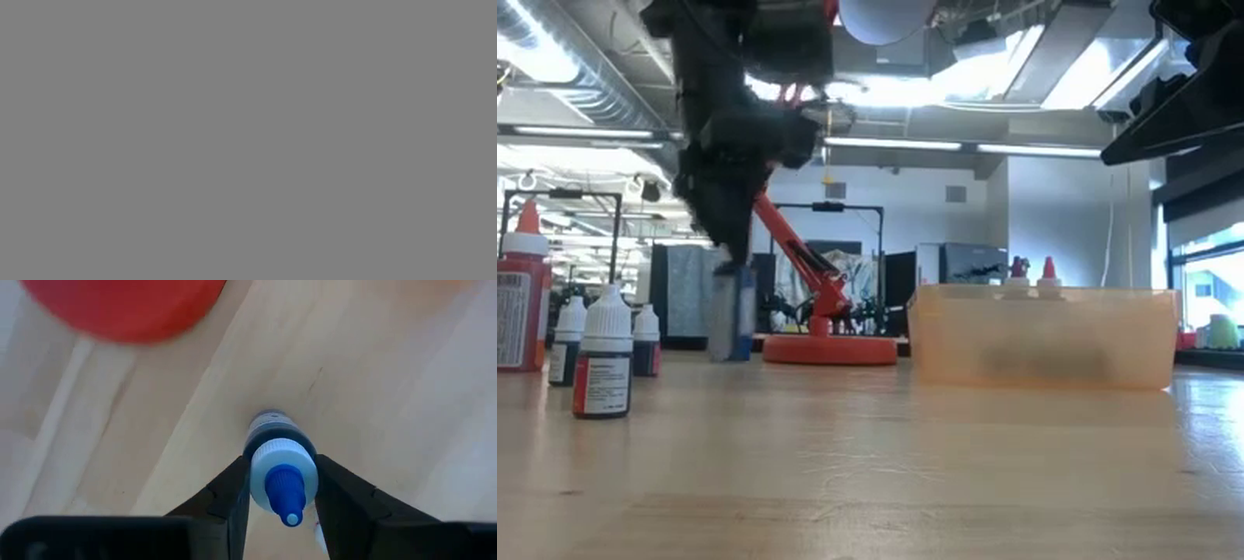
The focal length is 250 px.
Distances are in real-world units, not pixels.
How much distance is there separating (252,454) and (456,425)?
0.178m

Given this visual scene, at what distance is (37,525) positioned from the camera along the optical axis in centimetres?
3.5

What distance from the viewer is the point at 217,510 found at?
2.43 inches

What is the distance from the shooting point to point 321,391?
0.186 meters

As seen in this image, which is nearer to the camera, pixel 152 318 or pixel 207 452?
pixel 152 318

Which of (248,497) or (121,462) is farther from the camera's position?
(121,462)

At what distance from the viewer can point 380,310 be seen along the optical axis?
17.9 cm

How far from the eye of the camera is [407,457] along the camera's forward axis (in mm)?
192

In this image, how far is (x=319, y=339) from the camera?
0.181 metres

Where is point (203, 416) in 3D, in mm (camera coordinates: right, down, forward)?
(-36, -5, 188)

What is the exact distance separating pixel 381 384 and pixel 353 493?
0.466ft

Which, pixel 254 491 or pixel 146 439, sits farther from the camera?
pixel 146 439

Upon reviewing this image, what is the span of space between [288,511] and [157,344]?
0.508ft

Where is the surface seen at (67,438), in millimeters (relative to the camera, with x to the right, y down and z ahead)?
(-139, 12, 189)

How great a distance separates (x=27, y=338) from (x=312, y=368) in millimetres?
206

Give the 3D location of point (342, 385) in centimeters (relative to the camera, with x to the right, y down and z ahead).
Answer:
(6.8, -2.8, 18.5)

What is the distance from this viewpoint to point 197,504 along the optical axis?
6.4 cm

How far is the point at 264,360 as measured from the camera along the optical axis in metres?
0.183

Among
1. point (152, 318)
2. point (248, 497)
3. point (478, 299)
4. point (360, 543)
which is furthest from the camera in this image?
point (478, 299)

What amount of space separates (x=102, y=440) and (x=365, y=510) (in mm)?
190

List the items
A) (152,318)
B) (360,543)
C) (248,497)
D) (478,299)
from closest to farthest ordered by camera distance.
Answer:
(360,543) < (248,497) < (152,318) < (478,299)

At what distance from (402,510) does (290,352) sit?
141mm

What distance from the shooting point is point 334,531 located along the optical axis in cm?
7.9
